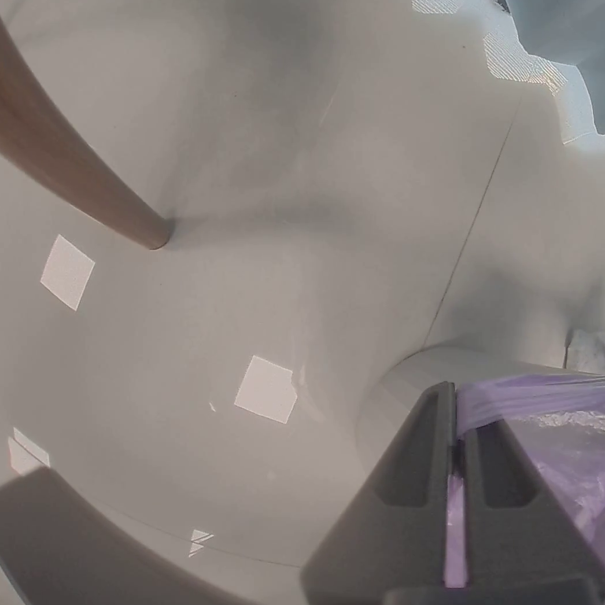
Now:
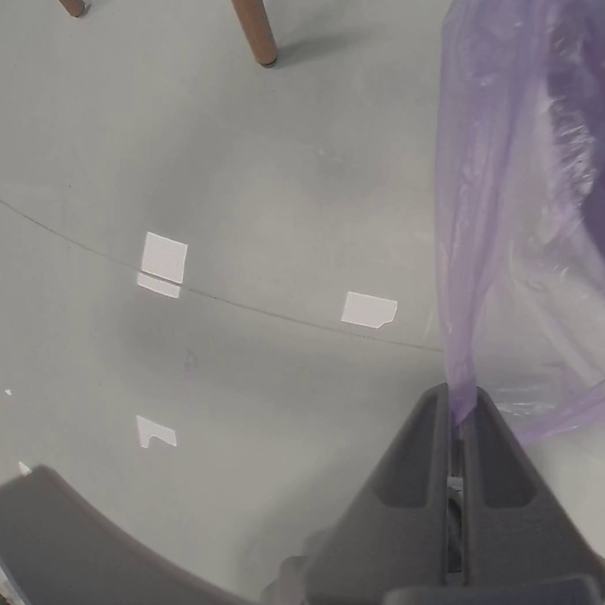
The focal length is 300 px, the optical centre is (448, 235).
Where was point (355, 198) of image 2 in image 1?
[256, 438]
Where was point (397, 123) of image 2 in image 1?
[314, 353]
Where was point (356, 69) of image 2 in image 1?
[271, 272]
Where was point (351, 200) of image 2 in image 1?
[251, 439]
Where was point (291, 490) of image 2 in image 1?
out of view
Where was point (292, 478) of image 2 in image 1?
out of view
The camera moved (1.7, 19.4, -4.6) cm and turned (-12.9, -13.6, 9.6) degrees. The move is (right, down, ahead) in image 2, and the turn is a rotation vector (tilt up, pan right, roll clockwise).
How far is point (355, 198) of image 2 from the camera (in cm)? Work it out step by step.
Match in image 1: (256, 438)
Lens distortion: too large to triangulate
Estimated depth ≈ 33.0 cm
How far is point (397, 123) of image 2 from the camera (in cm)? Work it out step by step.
Match in image 1: (314, 353)
Lens distortion: too large to triangulate
Estimated depth ≈ 34.1 cm
